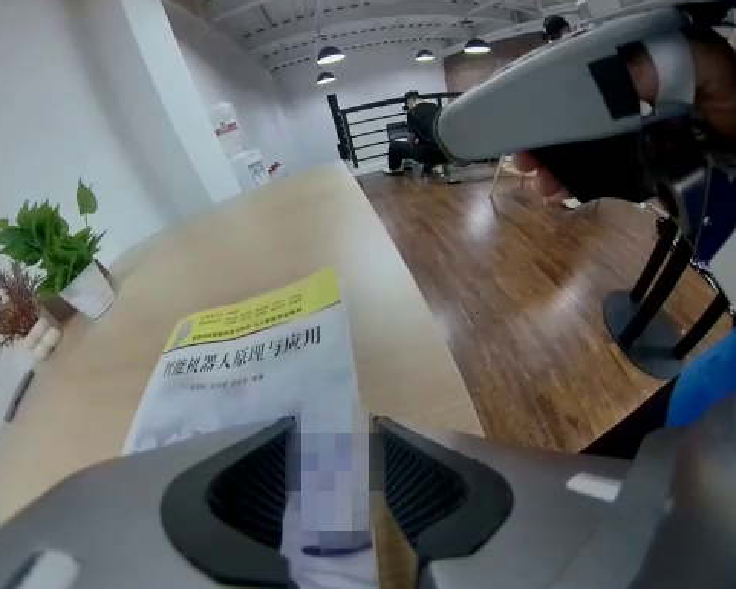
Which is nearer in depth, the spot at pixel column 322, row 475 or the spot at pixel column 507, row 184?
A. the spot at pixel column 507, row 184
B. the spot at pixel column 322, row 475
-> B.
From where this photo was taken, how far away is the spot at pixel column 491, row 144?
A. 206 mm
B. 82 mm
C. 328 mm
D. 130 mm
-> B.
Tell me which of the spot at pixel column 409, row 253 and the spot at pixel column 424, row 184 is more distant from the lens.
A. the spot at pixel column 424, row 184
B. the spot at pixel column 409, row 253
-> A.
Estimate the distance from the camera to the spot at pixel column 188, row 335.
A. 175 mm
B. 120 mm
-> A.
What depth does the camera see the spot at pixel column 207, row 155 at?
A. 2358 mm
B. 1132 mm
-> B.
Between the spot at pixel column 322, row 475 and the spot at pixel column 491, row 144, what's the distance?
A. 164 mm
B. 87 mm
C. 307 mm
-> A.
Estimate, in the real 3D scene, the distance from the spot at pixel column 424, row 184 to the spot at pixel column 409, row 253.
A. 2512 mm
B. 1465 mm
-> B.
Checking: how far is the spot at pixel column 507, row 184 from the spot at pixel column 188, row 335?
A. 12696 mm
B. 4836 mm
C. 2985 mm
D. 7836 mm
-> C.
